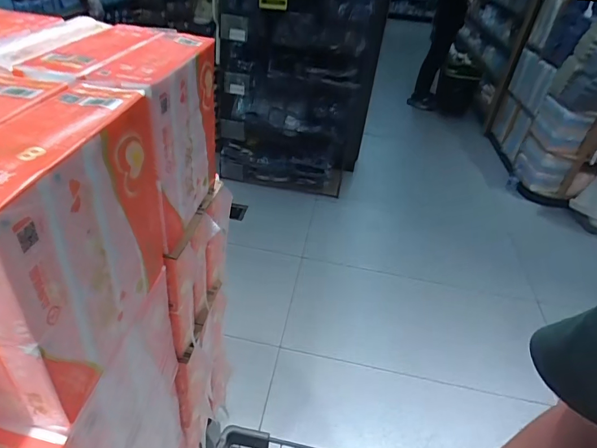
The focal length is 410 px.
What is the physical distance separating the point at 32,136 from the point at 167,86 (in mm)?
214

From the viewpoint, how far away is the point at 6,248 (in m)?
0.301

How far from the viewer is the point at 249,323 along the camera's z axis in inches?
72.92

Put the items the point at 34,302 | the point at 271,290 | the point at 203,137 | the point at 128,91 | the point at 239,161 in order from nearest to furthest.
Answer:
the point at 34,302 → the point at 128,91 → the point at 203,137 → the point at 271,290 → the point at 239,161

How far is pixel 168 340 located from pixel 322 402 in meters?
0.993

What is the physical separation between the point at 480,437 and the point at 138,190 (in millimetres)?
1549

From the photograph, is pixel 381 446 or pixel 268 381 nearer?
pixel 381 446

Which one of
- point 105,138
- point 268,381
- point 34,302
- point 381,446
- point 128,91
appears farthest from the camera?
point 268,381

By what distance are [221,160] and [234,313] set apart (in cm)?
113.2

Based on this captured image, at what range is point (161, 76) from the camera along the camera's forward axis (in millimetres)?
527

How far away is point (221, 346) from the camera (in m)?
1.154

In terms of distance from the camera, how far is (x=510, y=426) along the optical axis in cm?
156.4

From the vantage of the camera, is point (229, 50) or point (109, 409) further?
point (229, 50)

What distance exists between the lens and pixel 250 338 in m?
1.782

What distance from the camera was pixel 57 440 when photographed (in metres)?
0.428

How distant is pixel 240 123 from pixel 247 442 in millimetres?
2079

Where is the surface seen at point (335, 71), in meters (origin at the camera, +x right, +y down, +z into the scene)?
(0.195, -0.821, 2.238)

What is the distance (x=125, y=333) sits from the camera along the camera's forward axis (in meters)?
0.548

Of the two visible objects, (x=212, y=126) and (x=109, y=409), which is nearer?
(x=109, y=409)

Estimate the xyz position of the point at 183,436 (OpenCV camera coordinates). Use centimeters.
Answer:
(-28.9, 53.2, 100.3)

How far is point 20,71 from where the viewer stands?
496 millimetres

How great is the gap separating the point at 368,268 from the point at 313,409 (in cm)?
94.6

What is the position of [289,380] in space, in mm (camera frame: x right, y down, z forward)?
(-40, 627, 1629)
